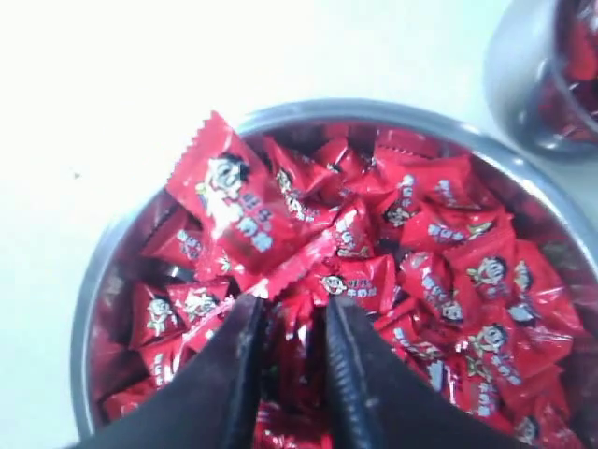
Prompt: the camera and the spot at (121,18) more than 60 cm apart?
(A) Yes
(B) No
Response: B

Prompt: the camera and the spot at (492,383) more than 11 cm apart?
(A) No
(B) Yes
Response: B

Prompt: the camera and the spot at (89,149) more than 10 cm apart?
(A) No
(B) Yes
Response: B

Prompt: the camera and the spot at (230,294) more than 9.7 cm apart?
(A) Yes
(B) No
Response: A

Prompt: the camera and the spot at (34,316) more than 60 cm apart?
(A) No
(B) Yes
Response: A

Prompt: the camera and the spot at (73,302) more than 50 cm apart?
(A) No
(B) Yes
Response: A

